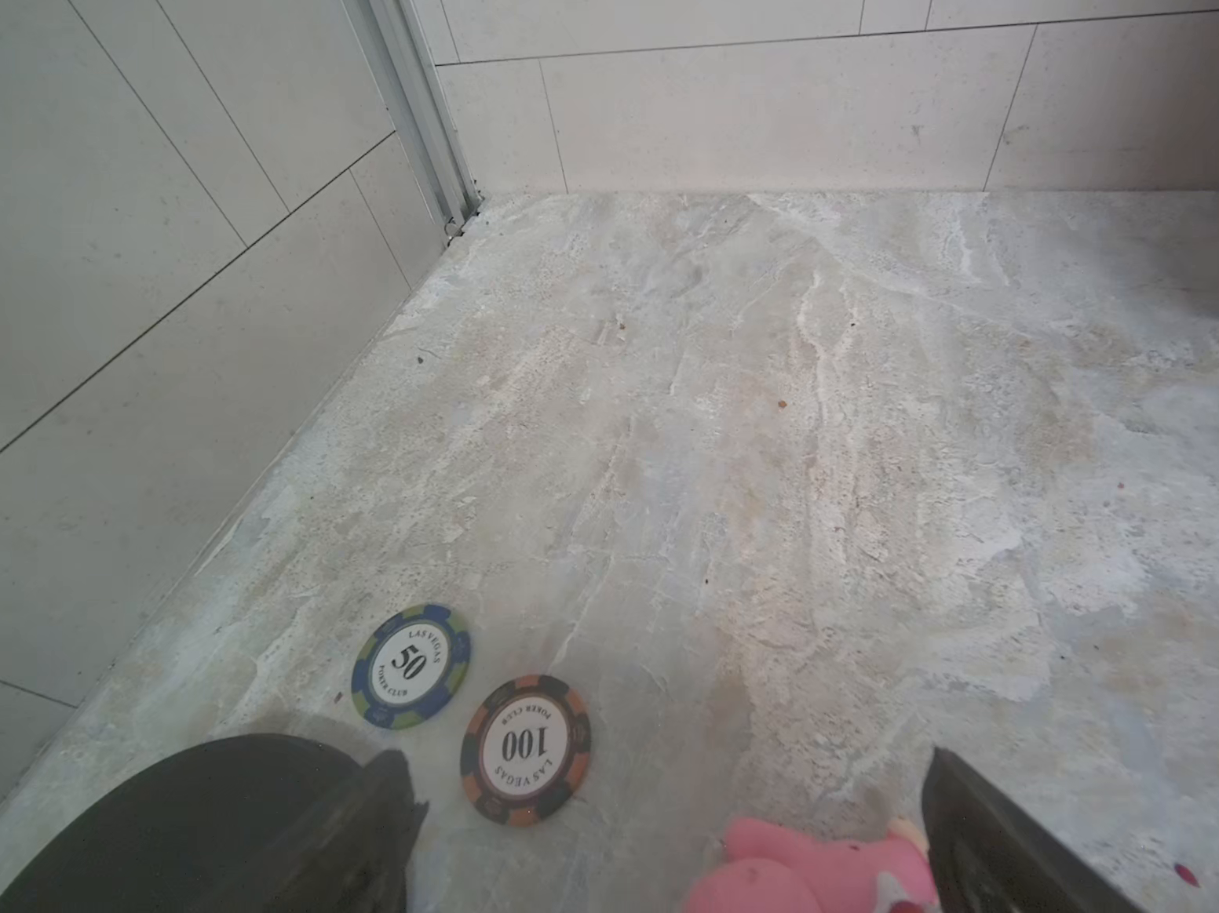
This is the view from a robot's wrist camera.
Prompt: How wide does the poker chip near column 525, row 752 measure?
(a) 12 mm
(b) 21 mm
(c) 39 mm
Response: c

